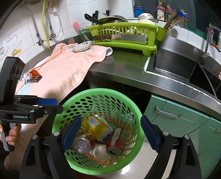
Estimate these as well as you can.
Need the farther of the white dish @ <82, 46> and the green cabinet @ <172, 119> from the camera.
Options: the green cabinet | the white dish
the white dish
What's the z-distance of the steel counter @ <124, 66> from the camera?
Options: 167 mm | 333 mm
333 mm
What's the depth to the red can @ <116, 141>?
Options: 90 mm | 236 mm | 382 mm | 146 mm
236 mm
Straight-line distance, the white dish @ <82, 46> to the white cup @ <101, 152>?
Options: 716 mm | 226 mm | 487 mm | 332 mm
716 mm
